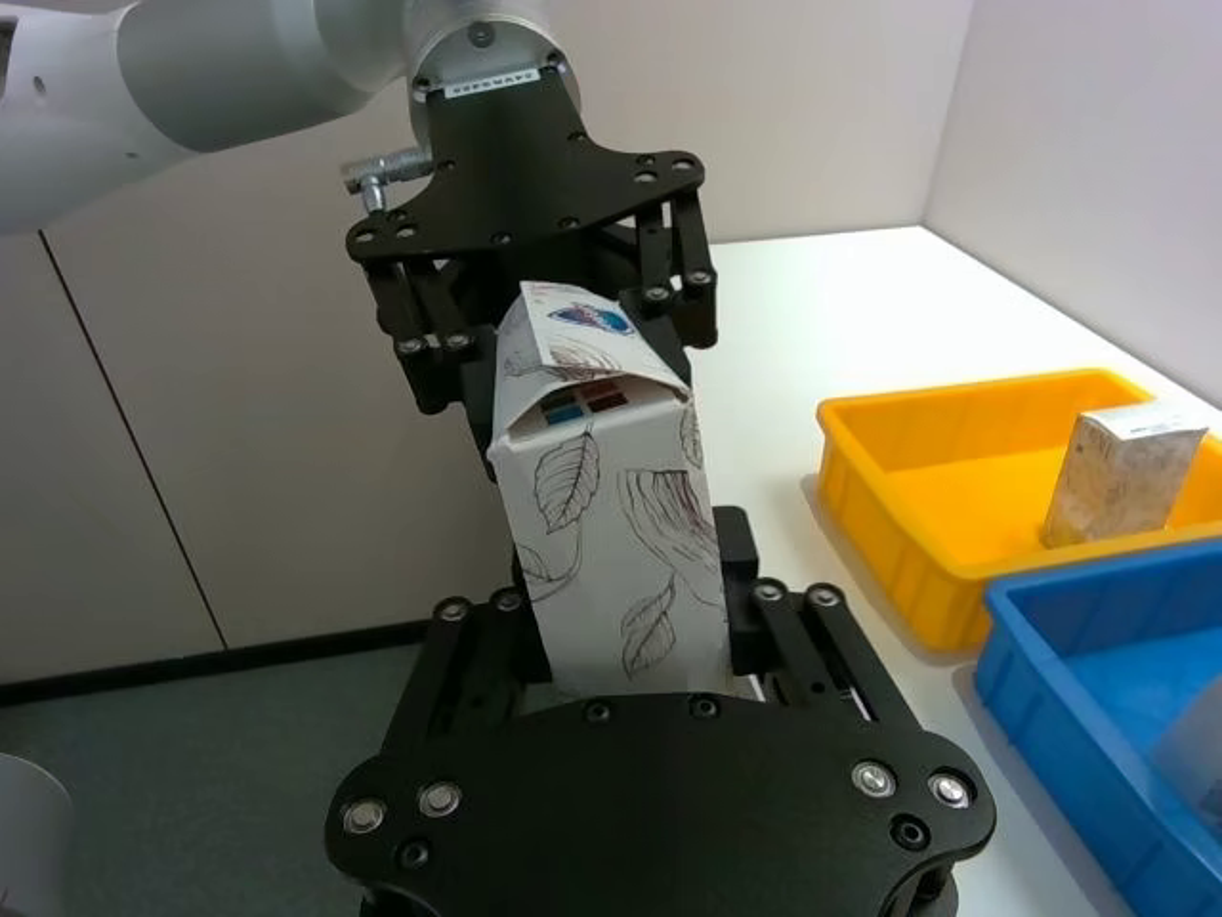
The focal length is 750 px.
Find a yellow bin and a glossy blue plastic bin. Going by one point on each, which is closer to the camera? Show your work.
Yellow bin: at (940, 476), depth ≈ 58.6 cm
Glossy blue plastic bin: at (1100, 650), depth ≈ 44.7 cm
Compare the depths: 44.7 < 58.6
Closer: glossy blue plastic bin
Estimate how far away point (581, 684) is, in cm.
14.5
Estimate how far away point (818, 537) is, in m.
0.54
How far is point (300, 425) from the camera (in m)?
1.04
